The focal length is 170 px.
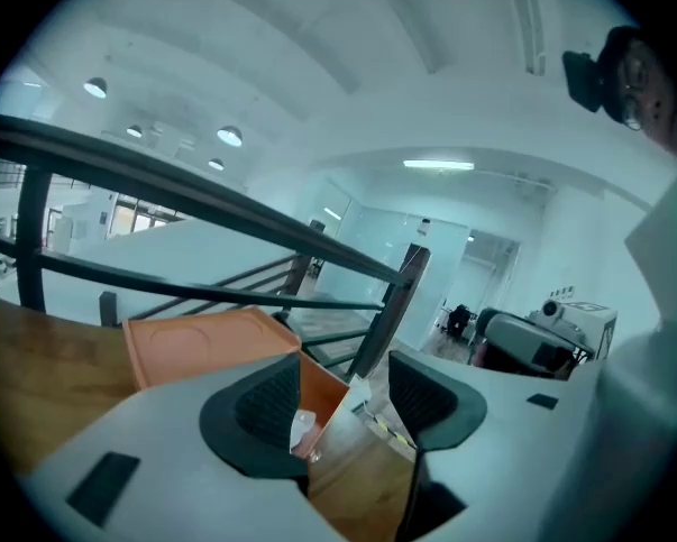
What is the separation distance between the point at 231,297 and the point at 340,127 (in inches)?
128.06

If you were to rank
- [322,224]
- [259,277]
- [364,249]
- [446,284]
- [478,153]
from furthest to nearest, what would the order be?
[364,249] > [446,284] > [322,224] > [259,277] > [478,153]

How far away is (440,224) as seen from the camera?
10.706ft

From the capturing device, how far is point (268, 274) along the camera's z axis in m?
1.911

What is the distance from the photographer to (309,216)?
3532 mm

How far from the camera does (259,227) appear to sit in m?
0.368

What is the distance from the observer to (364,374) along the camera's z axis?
123.2 centimetres

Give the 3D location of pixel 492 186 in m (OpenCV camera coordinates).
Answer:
(3.133, -1.752, 2.530)

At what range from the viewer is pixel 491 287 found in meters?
4.238

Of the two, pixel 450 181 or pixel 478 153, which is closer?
pixel 478 153

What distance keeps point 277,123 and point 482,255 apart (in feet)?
23.556

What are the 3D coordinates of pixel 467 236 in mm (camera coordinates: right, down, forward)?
(2611, -719, 2900)

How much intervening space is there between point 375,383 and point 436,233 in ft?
10.279

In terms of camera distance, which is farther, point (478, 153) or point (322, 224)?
point (322, 224)

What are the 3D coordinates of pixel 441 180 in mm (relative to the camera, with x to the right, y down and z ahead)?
(2325, -2081, 3217)

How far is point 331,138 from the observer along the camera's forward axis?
8.242ft

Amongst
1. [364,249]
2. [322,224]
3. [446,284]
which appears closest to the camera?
[322,224]

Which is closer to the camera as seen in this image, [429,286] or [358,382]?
[358,382]

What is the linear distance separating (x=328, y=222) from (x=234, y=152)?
5523 millimetres

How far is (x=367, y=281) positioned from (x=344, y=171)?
2783mm

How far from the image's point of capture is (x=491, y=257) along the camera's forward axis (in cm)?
401.9

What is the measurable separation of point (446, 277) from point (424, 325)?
3.622ft

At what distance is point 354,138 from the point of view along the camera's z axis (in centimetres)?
211.2
